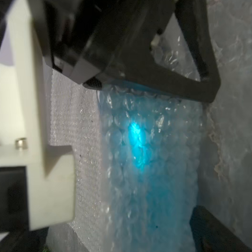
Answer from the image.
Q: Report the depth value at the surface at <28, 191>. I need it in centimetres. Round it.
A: 7 cm
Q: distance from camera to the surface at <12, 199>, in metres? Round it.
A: 0.07 m
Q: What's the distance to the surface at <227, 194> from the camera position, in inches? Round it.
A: 5 in
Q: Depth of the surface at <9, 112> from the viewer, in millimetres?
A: 76 mm
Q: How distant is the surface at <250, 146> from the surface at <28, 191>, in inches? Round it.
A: 5 in
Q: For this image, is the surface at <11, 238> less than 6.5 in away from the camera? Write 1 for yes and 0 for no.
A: 1
